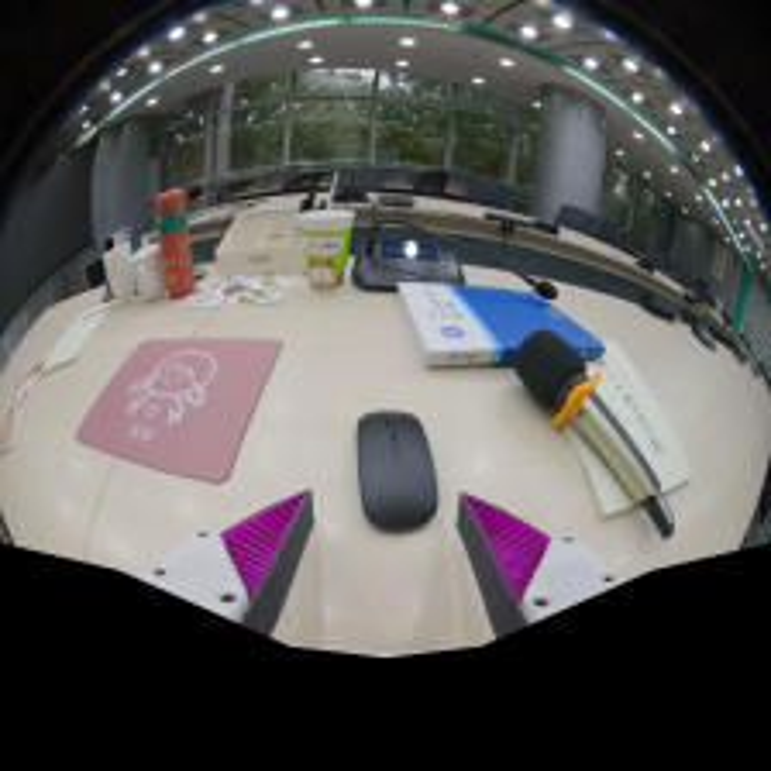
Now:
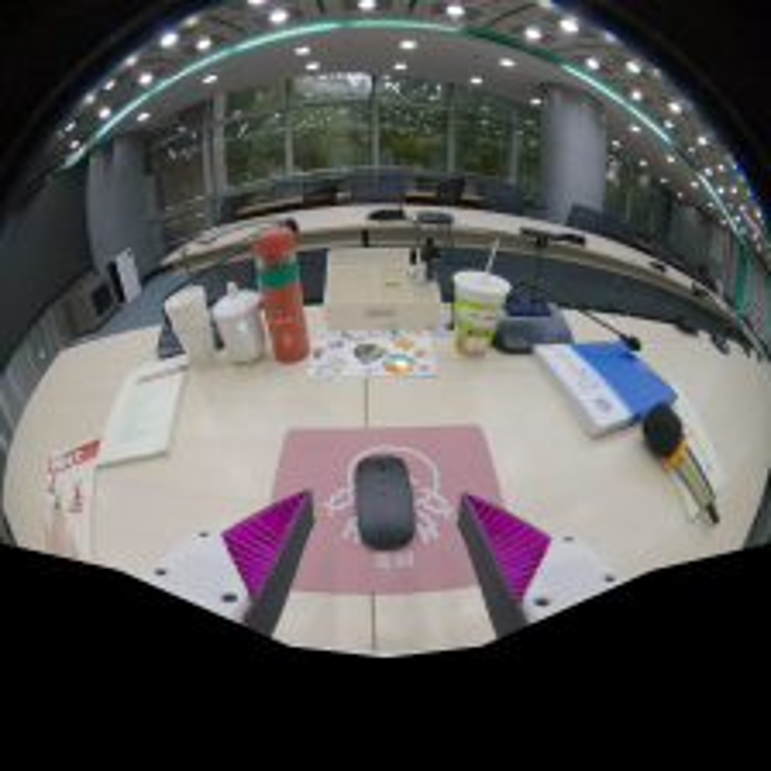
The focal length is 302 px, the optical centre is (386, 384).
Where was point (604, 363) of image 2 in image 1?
[489, 302]
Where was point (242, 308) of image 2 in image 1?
[147, 254]
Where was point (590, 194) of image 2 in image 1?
[583, 197]
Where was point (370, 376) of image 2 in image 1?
[222, 305]
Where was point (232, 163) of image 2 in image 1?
[237, 150]
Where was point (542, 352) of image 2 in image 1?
[402, 288]
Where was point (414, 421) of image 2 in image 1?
[228, 335]
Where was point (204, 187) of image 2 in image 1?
[204, 172]
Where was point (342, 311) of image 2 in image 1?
[228, 258]
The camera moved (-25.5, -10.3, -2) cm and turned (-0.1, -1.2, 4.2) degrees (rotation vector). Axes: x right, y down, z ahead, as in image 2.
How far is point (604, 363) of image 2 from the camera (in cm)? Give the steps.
Same point in image 1: (489, 302)
Lens distortion: too large to triangulate
Depth by eye ~ 46.4 cm
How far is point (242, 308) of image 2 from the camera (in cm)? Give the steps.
Same point in image 1: (147, 254)
Lens distortion: too large to triangulate
Depth by eye ~ 43.4 cm
